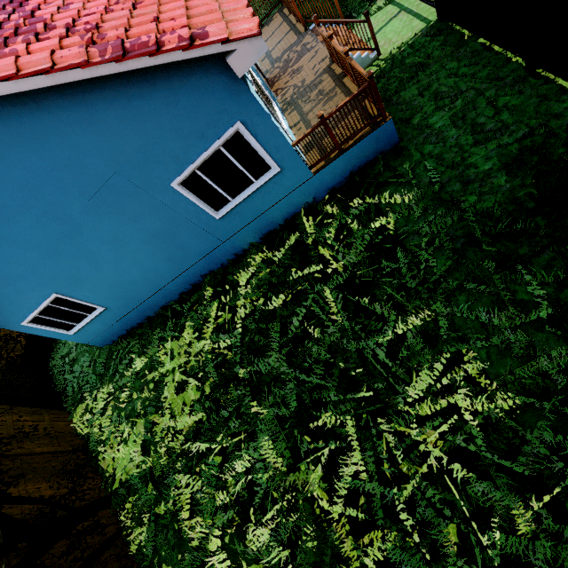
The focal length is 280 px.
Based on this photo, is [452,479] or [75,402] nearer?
[452,479]

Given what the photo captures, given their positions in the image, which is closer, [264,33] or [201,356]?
[201,356]

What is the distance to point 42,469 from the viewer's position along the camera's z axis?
7754mm

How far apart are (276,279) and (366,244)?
233 centimetres

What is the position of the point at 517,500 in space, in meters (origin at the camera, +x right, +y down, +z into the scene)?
(2.86, 2.65, 3.48)

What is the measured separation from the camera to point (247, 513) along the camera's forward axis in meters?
5.57

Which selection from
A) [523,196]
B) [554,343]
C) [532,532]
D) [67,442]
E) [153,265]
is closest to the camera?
[532,532]

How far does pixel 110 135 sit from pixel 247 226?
11.5 feet

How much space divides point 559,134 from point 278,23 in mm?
11141

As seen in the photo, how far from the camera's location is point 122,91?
4660 millimetres

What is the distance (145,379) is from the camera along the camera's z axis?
8.98 m

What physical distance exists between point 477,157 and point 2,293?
38.5ft

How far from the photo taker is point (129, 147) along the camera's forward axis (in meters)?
5.37

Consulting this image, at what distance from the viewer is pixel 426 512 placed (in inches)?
156

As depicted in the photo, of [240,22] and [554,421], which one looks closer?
[554,421]

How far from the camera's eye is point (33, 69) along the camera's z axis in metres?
4.00

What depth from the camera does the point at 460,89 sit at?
6.33 meters

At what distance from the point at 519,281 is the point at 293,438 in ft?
15.4

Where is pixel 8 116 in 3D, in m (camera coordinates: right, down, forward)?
(-4.44, -2.69, 4.57)

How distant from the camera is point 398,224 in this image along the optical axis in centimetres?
592

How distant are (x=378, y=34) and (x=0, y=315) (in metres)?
14.0

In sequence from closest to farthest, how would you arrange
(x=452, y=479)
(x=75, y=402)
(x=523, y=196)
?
(x=452, y=479), (x=523, y=196), (x=75, y=402)

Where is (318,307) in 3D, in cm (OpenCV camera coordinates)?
(80, 55, 663)
